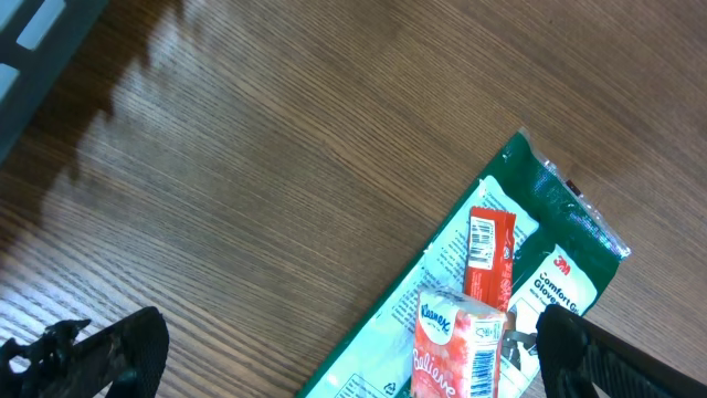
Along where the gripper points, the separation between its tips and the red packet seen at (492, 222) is 131 millimeters.
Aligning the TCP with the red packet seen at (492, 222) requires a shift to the right.
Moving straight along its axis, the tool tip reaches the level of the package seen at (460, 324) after 69 millimeters.
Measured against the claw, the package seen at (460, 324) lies right.
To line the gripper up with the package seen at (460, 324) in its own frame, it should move 56 millimeters right and 69 millimeters down.
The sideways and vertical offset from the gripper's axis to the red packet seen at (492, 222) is 89 millimeters right and 43 millimeters down.
